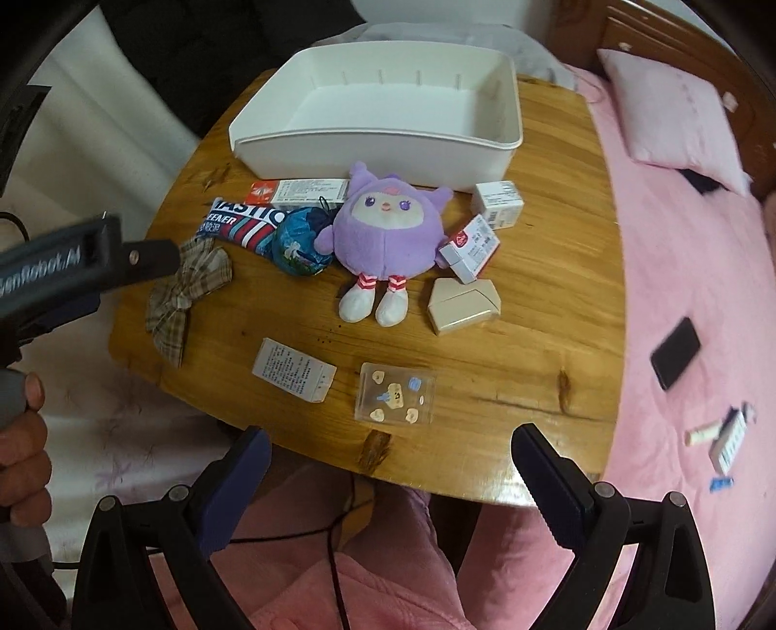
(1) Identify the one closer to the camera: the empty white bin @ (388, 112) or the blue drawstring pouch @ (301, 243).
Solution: The blue drawstring pouch
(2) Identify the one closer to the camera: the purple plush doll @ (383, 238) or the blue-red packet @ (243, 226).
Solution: The purple plush doll
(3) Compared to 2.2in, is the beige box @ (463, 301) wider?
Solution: No
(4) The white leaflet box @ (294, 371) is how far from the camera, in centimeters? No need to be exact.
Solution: 27cm
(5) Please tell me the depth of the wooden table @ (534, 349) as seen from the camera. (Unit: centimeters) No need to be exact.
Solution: 25cm
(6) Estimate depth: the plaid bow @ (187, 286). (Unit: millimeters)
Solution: 272mm
